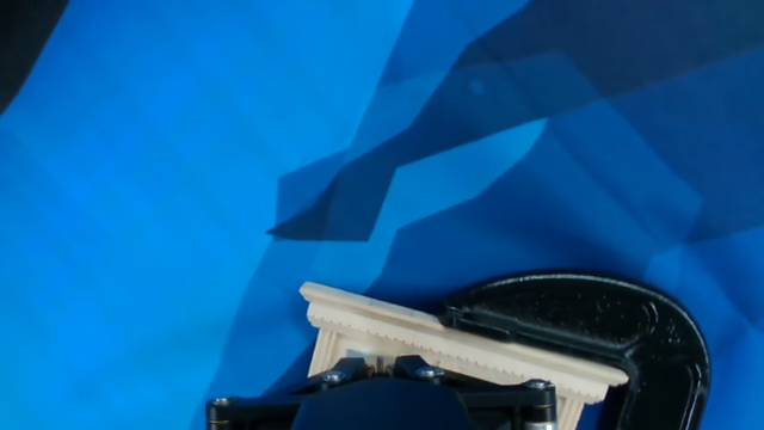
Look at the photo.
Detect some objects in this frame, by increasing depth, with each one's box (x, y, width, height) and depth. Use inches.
black metal c-clamp: [440, 272, 270, 158], 10.6 in
beige miniature building facade: [301, 283, 327, 147], 10.9 in

